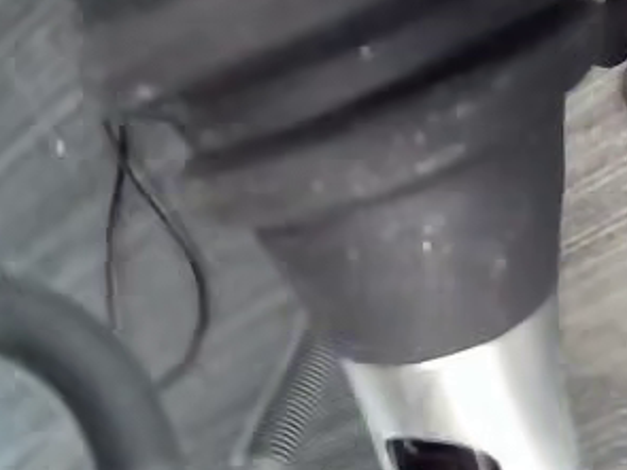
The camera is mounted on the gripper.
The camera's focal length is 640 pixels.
Q: For this image, determine the depth of point (483, 101).
A: 5.5 centimeters
Q: Can you see whether point (105, 132) or point (332, 298) is farther from the camera?
A: point (105, 132)
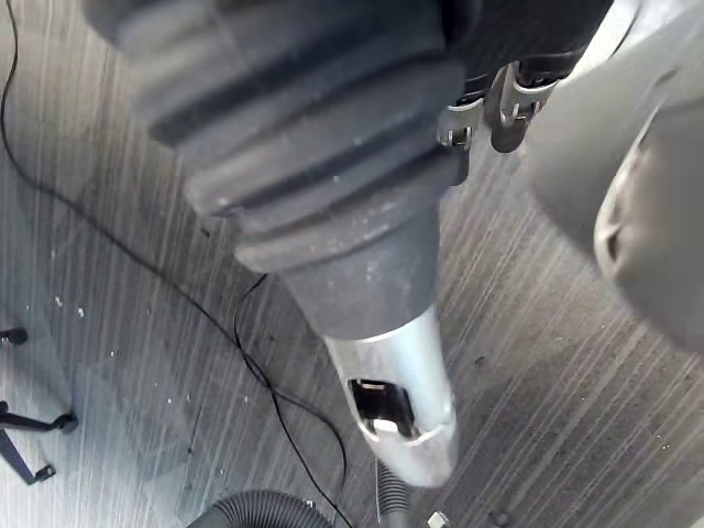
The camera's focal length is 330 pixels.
Q: For this image, determine the depth of point (219, 413).
A: 92.8 centimeters
Q: Can you see whether point (668, 363) or point (167, 239) is farther from the camera?
A: point (167, 239)
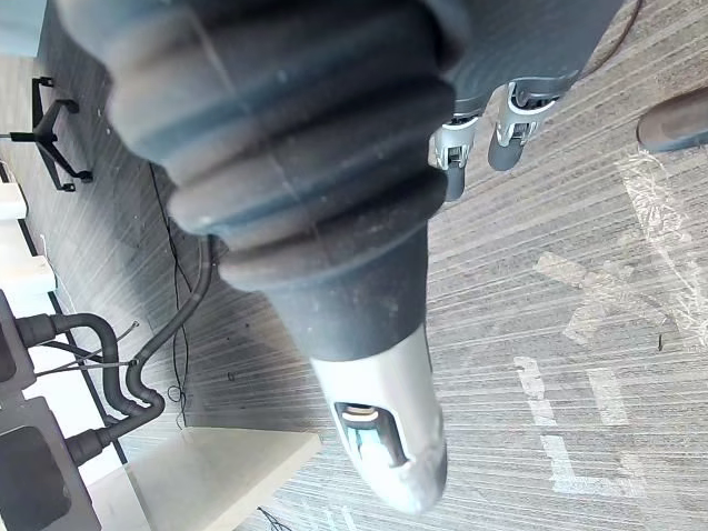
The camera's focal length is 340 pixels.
Q: For this image, determine the depth of point (475, 361).
A: 72.6 centimeters
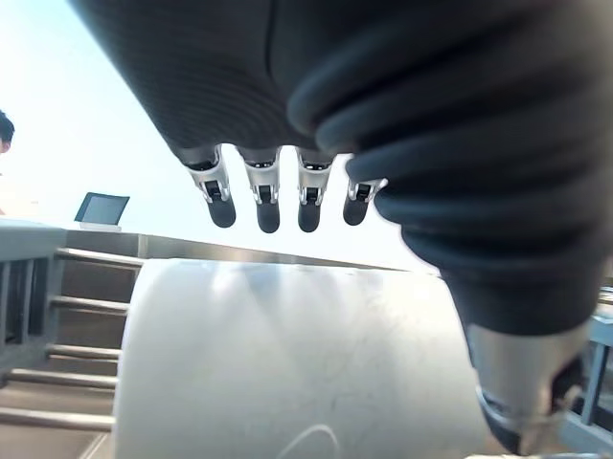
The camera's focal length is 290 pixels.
Q: For this image, determine the depth of point (596, 296).
A: 6.6 centimeters
